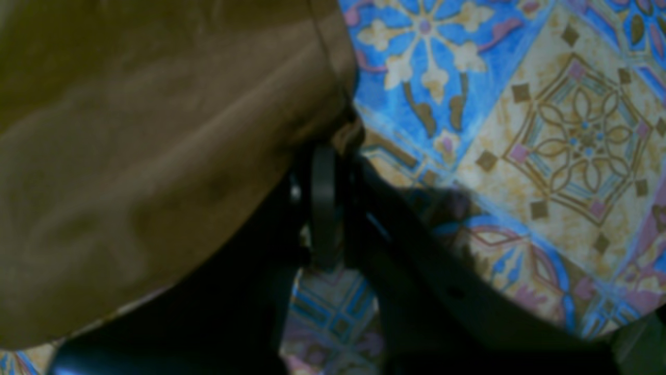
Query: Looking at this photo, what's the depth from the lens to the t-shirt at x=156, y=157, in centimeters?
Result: 11.3 centimeters
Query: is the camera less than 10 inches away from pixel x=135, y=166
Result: yes
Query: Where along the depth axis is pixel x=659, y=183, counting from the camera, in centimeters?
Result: 13.3 centimeters
